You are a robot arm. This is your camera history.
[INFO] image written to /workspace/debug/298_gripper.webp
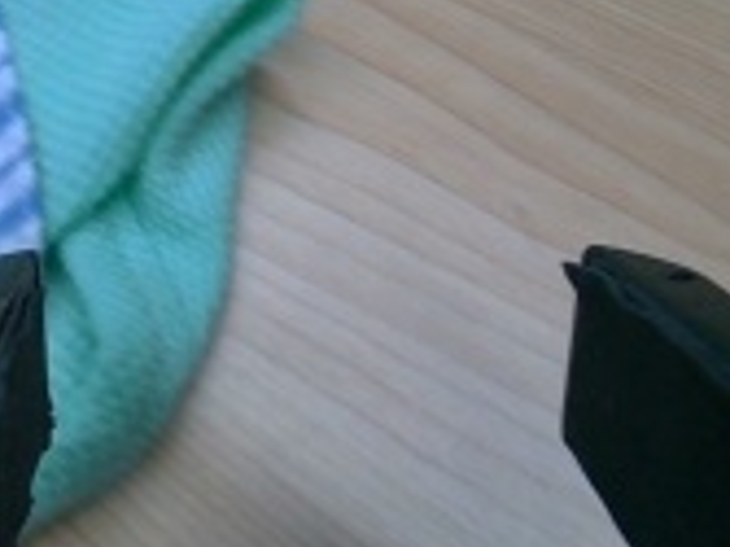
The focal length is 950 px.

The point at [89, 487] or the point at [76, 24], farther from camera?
The point at [76, 24]
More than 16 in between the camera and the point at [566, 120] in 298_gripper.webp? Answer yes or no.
No
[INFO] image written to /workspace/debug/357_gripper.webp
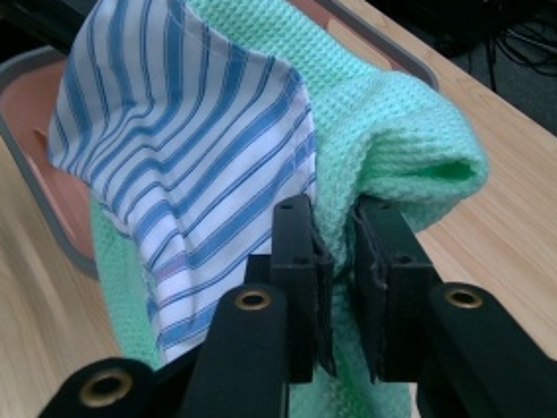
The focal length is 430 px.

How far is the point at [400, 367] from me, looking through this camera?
2.9 in
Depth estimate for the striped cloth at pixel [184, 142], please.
5.1 in
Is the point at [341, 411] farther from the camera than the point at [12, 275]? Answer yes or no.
No
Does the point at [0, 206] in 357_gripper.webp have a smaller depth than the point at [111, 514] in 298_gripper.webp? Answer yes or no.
No
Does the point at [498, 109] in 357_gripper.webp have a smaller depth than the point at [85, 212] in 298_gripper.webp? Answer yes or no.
No
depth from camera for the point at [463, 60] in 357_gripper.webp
62.0 in
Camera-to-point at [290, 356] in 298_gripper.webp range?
5.9 in
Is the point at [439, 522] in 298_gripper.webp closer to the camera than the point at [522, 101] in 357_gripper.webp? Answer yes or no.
Yes
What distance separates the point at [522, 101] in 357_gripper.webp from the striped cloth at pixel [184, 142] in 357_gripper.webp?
64.9 in
